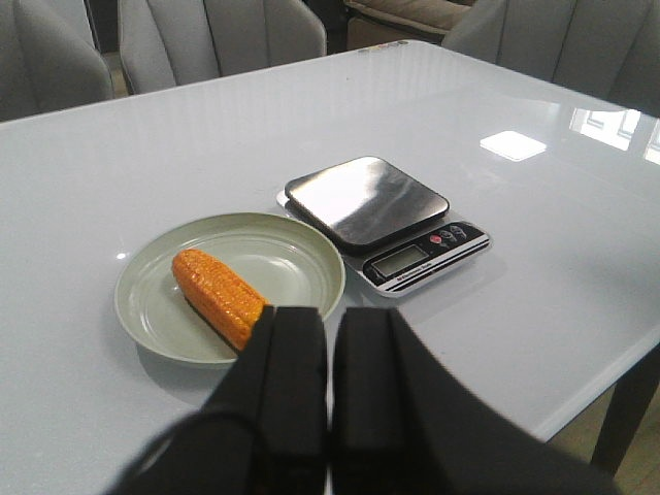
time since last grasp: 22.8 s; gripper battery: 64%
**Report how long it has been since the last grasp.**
It has been 22.8 seconds since the last grasp.

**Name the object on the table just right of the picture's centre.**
It is a digital kitchen scale with a metal top.

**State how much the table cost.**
Can't tell from the photo.

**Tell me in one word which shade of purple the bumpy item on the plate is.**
Orange

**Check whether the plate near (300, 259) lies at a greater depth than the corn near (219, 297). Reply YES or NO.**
YES

